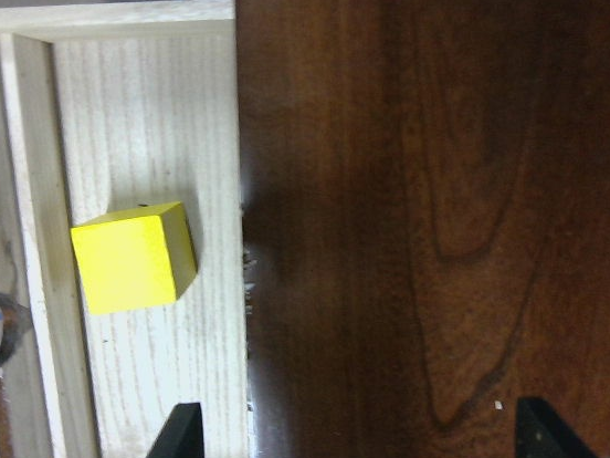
[request] The spot at column 2, row 291 — depth?
[reply] Looks like 26.5 centimeters.
[request] How far does the spot at column 421, row 84 sit from the spot at column 2, row 291?
[reply] 23.1 centimeters
[request] What's the camera's distance to the spot at column 374, row 437?
[reply] 26.2 centimeters, roughly.
[request] depth of the spot at column 501, row 153
[reply] Roughly 23.5 centimeters from the viewpoint.
[request] Give me the range from the camera to the spot at column 272, row 228.
[reply] Estimated at 23.8 centimeters.
[request] Depth ordering question: the spot at column 516, row 447 in front of the spot at column 302, row 251 relative to the camera?
[reply] Yes.
[request] The spot at column 421, row 84: less than 30 centimeters from camera?
[reply] Yes.
